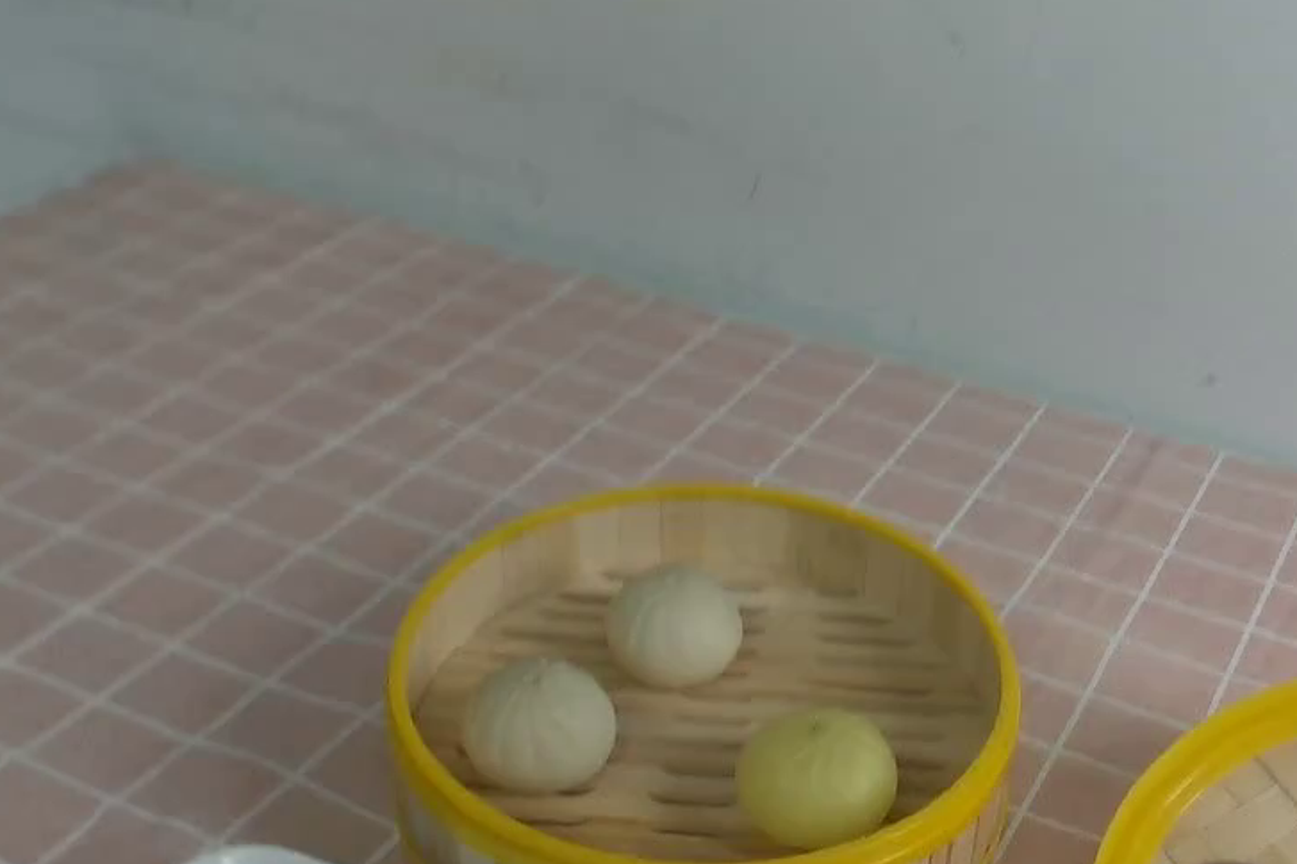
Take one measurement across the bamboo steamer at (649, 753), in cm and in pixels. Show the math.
True size ~ 20.3 cm
Opposite edges: (396, 753), (1010, 753)
Size in pixels = 1010 - 396 = 614 px
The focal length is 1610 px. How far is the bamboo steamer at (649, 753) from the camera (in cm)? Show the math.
Depth = focal length * true size / size in pixels = 1610 * 20.3 / 614 = 53.2 cm
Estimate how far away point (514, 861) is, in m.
0.506
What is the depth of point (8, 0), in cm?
108.6
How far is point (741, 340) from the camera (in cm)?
91.5
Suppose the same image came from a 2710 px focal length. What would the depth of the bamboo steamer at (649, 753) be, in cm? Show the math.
Depth = focal length * true size / size in pixels = 2710 * 20.3 / 614 = 89.6 cm
